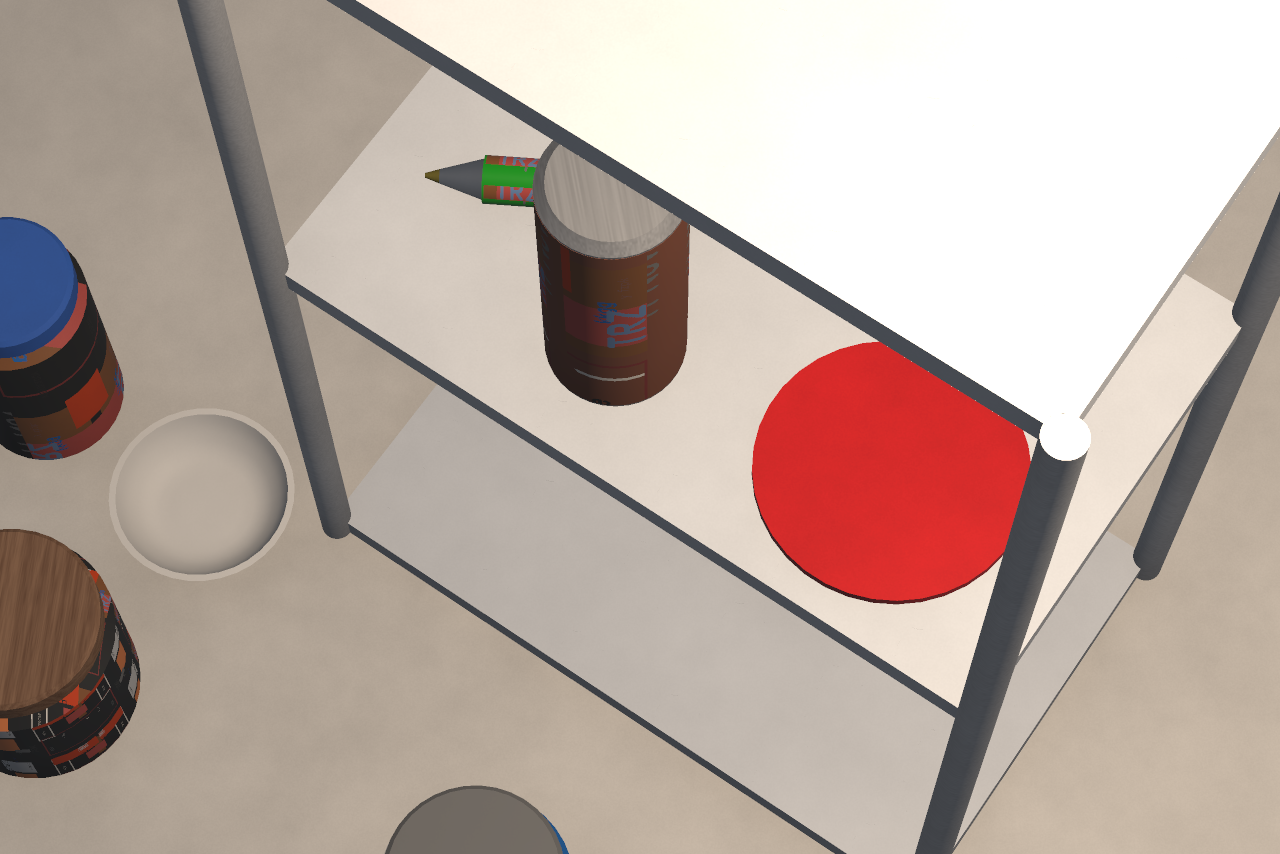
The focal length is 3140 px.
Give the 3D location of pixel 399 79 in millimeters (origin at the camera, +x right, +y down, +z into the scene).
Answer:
(-117, -169, 1528)

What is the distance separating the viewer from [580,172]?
1.049 metres

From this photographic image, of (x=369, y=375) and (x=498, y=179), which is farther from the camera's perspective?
(x=369, y=375)

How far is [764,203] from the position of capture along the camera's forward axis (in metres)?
0.900

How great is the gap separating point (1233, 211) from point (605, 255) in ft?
1.792

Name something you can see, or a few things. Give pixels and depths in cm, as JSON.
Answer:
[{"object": "bowl", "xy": [201, 494], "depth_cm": 144.1}]

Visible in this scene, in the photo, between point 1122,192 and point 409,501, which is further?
point 409,501

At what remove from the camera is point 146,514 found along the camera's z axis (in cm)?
143.5

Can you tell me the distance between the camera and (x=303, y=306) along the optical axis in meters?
1.481

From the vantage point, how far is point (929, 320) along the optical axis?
2.906 ft

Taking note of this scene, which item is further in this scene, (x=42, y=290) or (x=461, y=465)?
(x=461, y=465)

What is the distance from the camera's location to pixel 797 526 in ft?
3.737

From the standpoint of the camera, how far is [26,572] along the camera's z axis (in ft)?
4.358

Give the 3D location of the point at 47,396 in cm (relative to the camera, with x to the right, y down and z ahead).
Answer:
(-26.1, -1.3, 138.3)

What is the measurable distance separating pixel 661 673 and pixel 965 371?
54.0cm

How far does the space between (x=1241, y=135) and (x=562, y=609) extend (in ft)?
1.866

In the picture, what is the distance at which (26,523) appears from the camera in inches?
56.69

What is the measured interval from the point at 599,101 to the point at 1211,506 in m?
0.609
